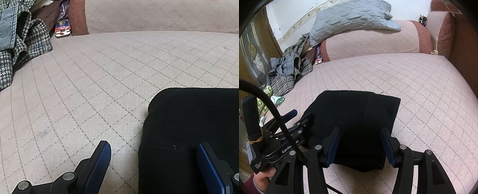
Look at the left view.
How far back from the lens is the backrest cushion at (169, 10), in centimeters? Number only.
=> 48.4
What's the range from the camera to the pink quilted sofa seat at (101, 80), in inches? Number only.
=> 11.7
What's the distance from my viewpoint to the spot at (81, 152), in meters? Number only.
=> 0.188
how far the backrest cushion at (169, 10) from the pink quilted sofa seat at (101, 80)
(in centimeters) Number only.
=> 37.2
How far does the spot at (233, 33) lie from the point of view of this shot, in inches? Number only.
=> 18.2
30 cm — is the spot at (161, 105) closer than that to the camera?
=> yes
